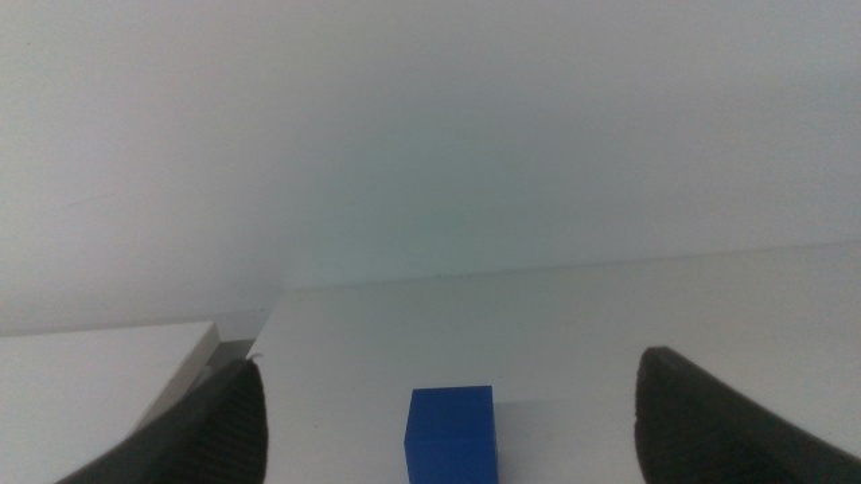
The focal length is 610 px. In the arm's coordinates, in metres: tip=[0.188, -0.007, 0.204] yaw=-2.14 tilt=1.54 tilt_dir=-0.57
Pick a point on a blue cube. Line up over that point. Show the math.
Blue cube: pixel (452, 433)
Where the gripper would land: below the image
Offset right in the image ≈ -0.002 m
Offset up in the image ≈ 0.174 m
Image right, in the arm's axes = (cos(yaw), sin(yaw)) = (cos(-2.14), sin(-2.14)) = (-0.539, -0.842)
Image up, in the arm's axes = (-sin(yaw), cos(yaw)) = (0.842, -0.539)
Move = offset right * image right + offset up * image up = -0.002 * (-0.539, -0.842) + 0.174 * (0.842, -0.539) = (0.148, -0.092) m
New position = tip + move = (0.188, -0.007) + (0.148, -0.092) = (0.336, -0.099) m
Length of the move = sqrt(0.148^2 + (-0.092)^2) = 0.174 m
Lined up before moving (within 0.02 m)? 0.174 >= 0.02, so no
